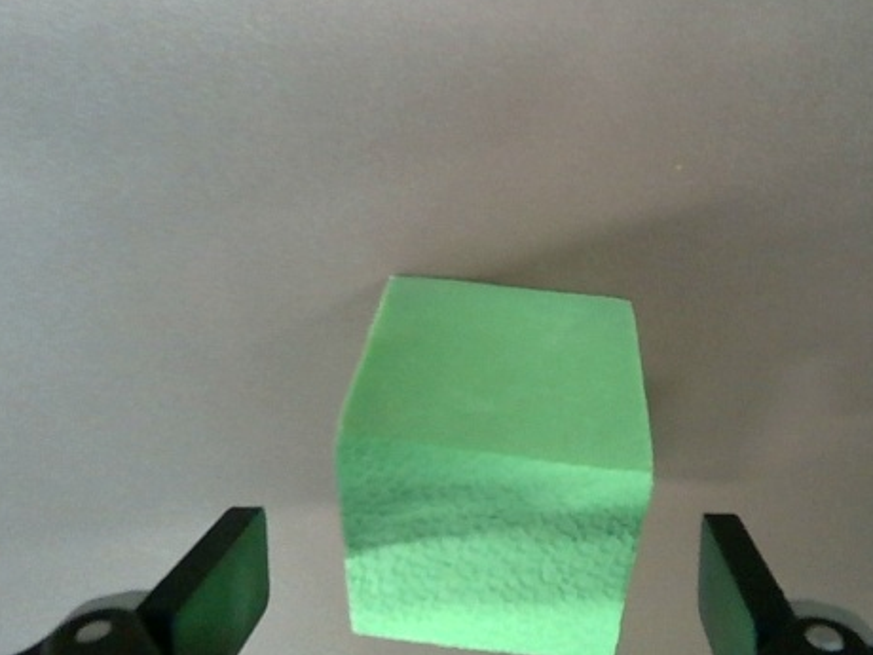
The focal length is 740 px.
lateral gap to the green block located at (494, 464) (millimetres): right 4
